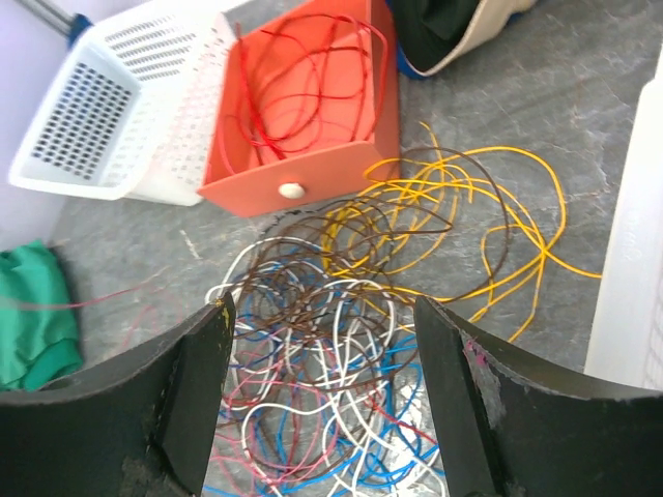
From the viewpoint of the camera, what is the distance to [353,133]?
0.390 m

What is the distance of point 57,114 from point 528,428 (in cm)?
73.0

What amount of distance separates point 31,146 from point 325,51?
0.451m

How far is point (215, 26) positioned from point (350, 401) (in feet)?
1.282

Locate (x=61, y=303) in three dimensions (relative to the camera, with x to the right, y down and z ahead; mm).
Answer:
(-356, 72, 533)

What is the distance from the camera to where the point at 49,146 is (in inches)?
23.37

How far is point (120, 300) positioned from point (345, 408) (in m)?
0.344

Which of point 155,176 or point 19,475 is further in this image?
point 155,176

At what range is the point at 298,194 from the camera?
361 mm

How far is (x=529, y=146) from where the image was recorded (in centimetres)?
30.0

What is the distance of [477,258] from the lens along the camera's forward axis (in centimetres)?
29.1

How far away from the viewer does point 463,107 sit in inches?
13.46

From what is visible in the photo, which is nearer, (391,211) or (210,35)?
(391,211)

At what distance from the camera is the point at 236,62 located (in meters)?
0.458

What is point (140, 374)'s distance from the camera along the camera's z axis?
0.262 feet

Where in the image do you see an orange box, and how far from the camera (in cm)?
(311, 176), 34.4 cm

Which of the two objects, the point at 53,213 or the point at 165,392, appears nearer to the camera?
the point at 165,392

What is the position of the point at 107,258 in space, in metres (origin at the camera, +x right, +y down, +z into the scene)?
(-0.307, 0.012, 0.555)
